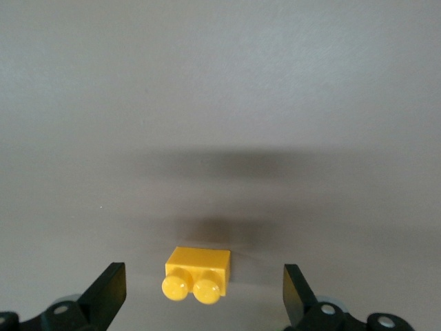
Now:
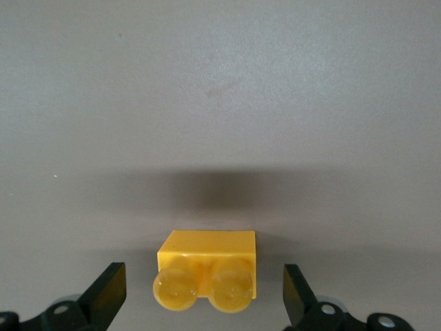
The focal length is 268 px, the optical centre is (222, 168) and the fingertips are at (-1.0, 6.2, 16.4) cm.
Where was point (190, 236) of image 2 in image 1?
[187, 252]
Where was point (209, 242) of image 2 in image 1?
[198, 258]
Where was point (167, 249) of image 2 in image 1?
[171, 262]
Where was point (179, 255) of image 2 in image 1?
[178, 267]
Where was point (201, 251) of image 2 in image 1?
[192, 265]
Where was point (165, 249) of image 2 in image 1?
[170, 262]
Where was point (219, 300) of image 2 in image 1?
[200, 296]
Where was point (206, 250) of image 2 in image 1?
[196, 264]
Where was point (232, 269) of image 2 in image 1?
[210, 278]
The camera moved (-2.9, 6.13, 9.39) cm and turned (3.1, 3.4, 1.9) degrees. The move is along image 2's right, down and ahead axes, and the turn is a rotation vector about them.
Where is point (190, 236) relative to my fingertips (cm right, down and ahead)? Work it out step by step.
Same point in image 1: (187, 252)
Lens distortion: small
With the camera's turn undone = (187, 252) rotated by (-3.1, -3.4, -1.9) degrees = (173, 271)
Shift in y = 271 - 236 = 35 px
Pixels from centre = 271 - 168 = 103 px
Depth = (focal length × move down - pixels from centre × move ahead) / shift = (268 × 6.13 - 103 × 9.39) / 35 = (1642.84 - 967.17) / 35 = 675.67 / 35 = 19.3 cm
Right of the camera = (x - centre x) × depth / focal length = (190 - 222) × 19.3 / 268 = -2.3 cm
Down from the camera = (y - centre y) × depth / focal length = (236 - 168) × 19.3 / 268 = 4.9 cm
Offset = (right, down, depth) - fingertips = (-2.3, 4.9, 19.3) - (-1.0, 6.2, 16.4) = (-1.3, -1.3, 2.9) cm
Would the fingertips close on that exact spot? no
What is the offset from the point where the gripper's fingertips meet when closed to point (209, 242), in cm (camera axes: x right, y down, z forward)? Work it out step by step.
Same point in image 1: (198, 258)
Lens distortion: small
With the camera's turn undone = (198, 258) rotated by (-3.1, -3.4, -1.9) degrees = (185, 276)
Shift in y = 276 - 242 = 34 px
Pixels from centre = 276 - 168 = 108 px
Depth = (focal length × move down - pixels from centre × move ahead) / shift = (268 × 6.13 - 108 × 9.39) / 34 = (1642.84 - 1014.12) / 34 = 628.72 / 34 = 18.5 cm
Right of the camera = (x - centre x) × depth / focal length = (209 - 222) × 18.5 / 268 = -0.9 cm
Down from the camera = (y - centre y) × depth / focal length = (242 - 168) × 18.5 / 268 = 5.1 cm
Offset = (right, down, depth) - fingertips = (-0.9, 5.1, 18.5) - (-1.0, 6.2, 16.4) = (0.1, -1.1, 2.1) cm
Would the fingertips close on that exact spot? no
